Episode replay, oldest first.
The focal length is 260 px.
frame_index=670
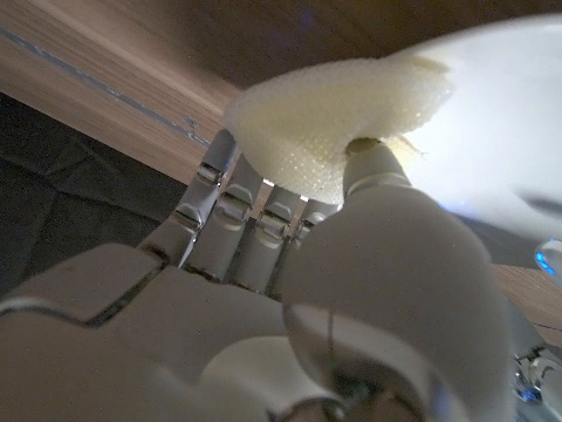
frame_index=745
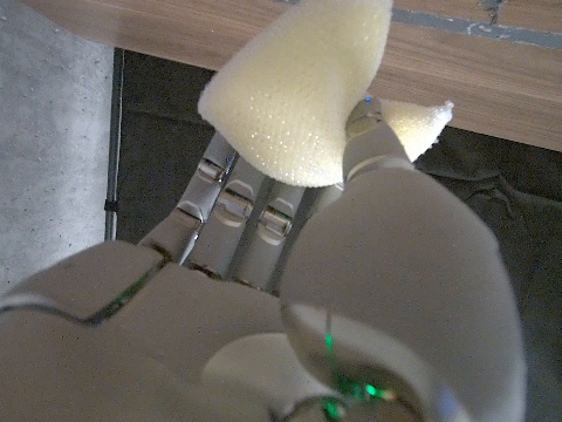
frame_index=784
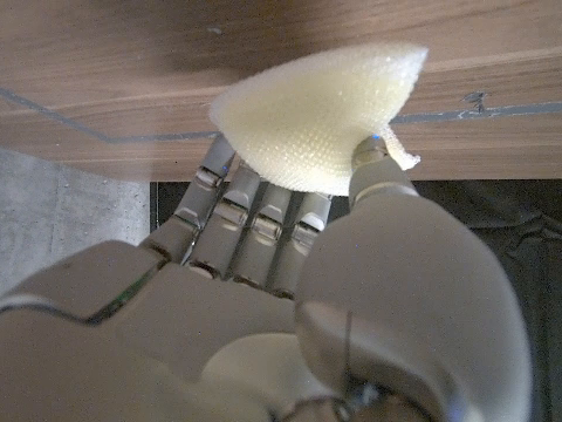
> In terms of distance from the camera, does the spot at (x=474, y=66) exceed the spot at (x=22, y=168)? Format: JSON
{"result": false}
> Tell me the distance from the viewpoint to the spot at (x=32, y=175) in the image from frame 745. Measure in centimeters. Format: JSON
{"result_cm": 50.0}
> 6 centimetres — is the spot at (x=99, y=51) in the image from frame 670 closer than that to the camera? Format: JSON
{"result": false}
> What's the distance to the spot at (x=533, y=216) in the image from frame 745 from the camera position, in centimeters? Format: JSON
{"result_cm": 47.6}
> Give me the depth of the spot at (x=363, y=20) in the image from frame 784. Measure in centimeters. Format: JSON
{"result_cm": 15.2}
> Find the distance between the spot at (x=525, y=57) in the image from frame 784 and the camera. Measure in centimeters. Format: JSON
{"result_cm": 18.1}
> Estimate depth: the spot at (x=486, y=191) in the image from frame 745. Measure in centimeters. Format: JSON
{"result_cm": 48.2}
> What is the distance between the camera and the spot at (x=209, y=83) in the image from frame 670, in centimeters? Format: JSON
{"result_cm": 12.2}
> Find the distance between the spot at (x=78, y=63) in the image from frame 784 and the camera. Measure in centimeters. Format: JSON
{"result_cm": 18.8}
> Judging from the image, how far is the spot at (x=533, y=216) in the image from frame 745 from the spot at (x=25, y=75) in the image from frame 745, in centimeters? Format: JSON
{"result_cm": 92.5}
